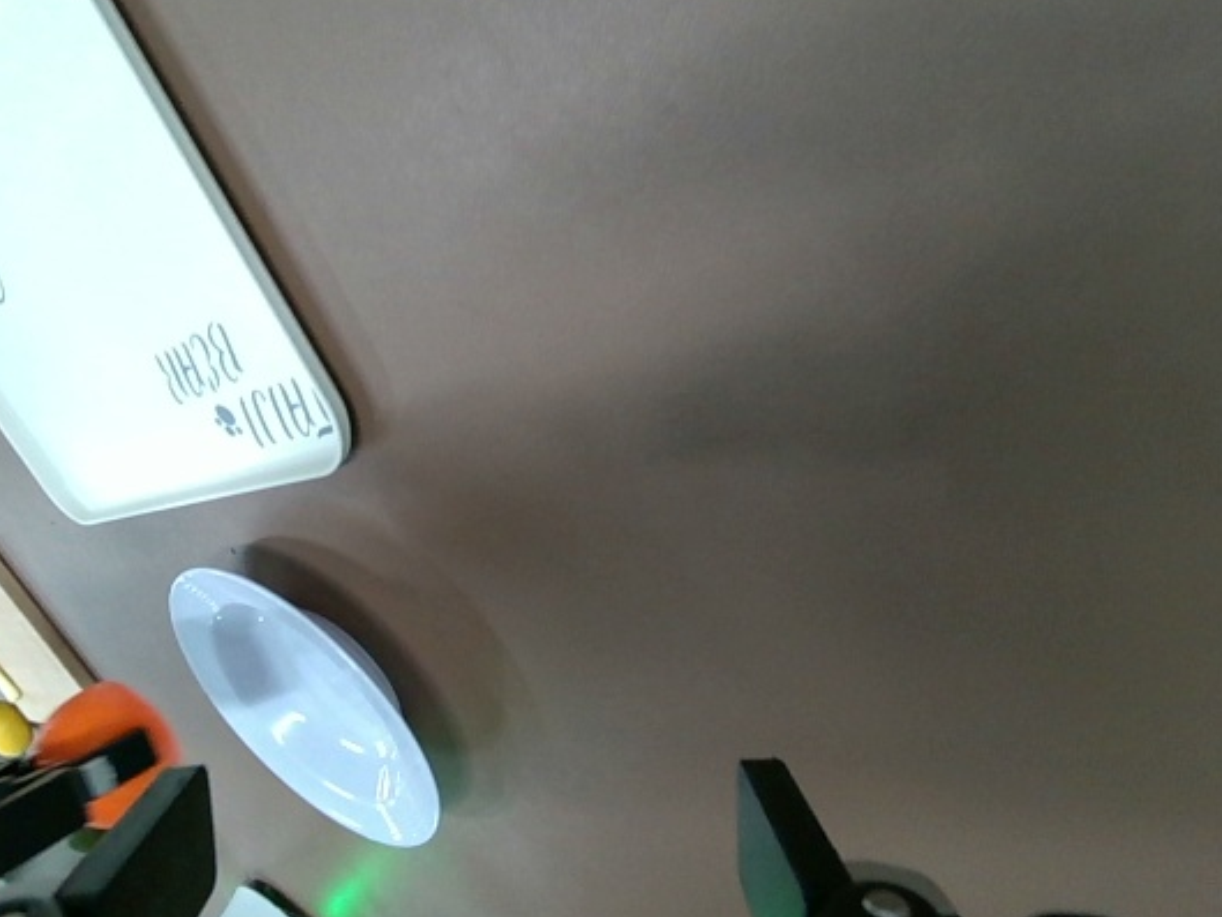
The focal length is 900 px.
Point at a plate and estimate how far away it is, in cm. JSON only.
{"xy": [296, 689], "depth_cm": 59.2}
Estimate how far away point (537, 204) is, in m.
0.290
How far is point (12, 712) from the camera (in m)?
1.199
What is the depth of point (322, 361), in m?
0.401
